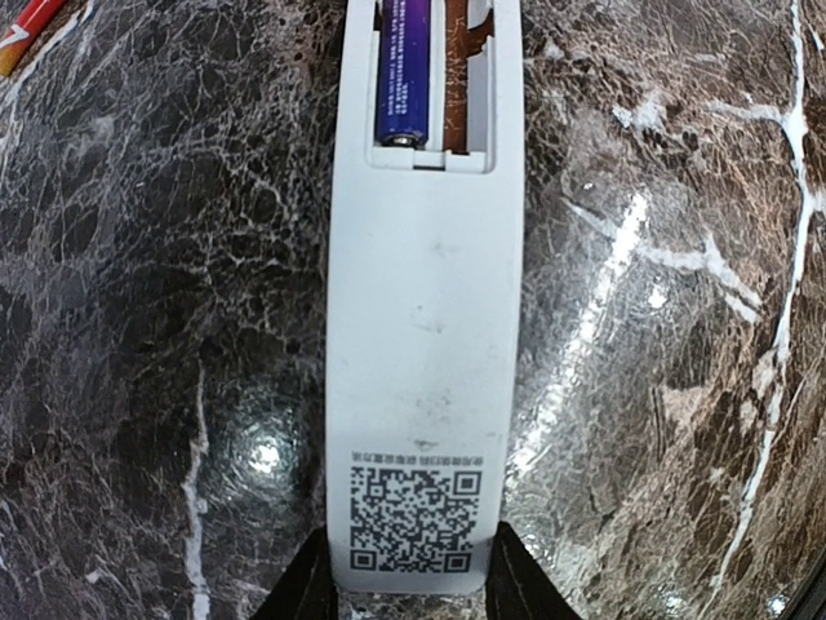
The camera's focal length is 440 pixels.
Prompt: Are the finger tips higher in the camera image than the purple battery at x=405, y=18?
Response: No.

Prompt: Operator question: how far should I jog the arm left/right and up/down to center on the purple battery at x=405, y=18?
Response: Move 0.1 inches to the left and 4.3 inches up.

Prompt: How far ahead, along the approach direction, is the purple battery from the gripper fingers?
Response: 1.2 inches more.

